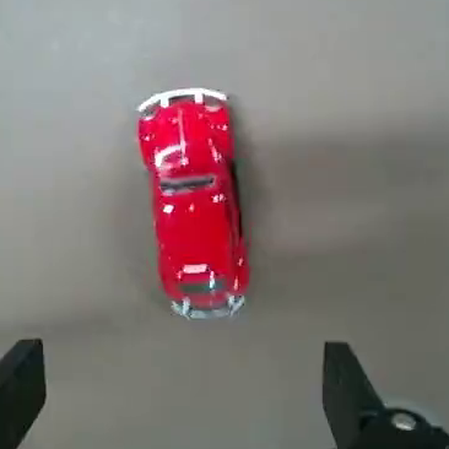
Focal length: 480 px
- What's the actual width across the red toy car located at (187, 141), in centimeters?
= 3.9
- Please estimate the real-world length of the red toy car located at (187, 141), taking its longest visible dimension. I need it in centimeters.
= 11.7
- Camera distance of the red toy car located at (187, 141), in centimeters?
= 21.0
